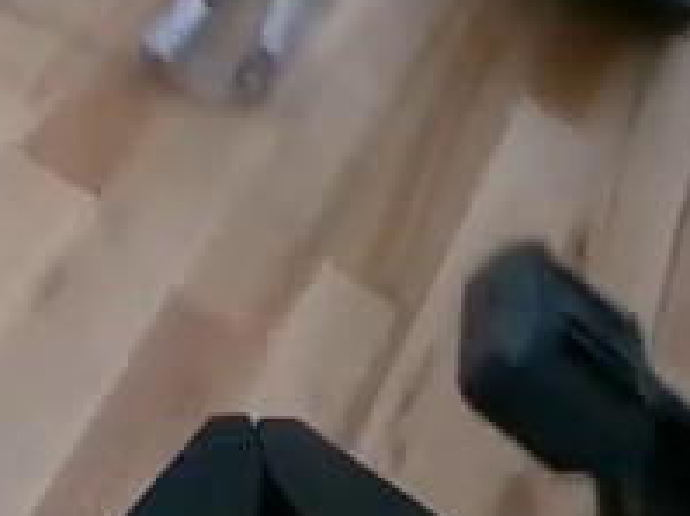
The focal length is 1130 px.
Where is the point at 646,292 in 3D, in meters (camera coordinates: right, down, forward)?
(0.128, 0.015, 0.516)

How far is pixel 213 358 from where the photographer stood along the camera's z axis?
420 millimetres

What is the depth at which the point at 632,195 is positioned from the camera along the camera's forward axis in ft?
1.780

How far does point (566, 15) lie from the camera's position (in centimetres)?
59.2

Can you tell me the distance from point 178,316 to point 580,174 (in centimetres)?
21.3

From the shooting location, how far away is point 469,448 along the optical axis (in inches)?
17.41

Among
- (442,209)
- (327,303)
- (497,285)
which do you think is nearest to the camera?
(497,285)

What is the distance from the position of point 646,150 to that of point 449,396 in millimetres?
184

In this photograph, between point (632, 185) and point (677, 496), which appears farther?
point (632, 185)

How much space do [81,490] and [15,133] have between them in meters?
0.149

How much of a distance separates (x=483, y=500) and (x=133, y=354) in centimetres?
14.2

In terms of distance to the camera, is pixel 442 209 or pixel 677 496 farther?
pixel 442 209

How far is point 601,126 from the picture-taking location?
1.836 ft

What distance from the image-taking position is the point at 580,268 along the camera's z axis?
509 millimetres

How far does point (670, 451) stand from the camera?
243 mm

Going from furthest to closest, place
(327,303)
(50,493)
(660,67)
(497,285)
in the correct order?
(660,67)
(327,303)
(50,493)
(497,285)

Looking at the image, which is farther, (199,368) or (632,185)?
(632,185)

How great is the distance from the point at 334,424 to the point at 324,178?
11.2 cm

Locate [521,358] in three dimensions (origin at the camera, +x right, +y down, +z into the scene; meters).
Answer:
(0.033, 0.020, 0.226)

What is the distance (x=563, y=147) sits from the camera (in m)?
0.544

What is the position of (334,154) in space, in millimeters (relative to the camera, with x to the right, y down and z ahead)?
(-6, -45, 491)

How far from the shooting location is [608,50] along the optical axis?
1.936 ft

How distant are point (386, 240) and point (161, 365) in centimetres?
11.8
